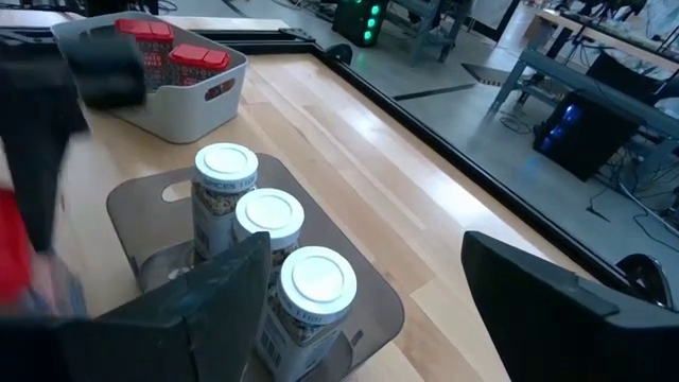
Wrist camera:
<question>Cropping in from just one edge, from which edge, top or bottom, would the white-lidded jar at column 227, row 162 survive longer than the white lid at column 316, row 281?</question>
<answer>bottom</answer>
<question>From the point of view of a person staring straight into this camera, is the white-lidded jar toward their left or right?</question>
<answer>right</answer>
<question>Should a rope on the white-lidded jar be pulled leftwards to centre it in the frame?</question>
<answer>no</answer>
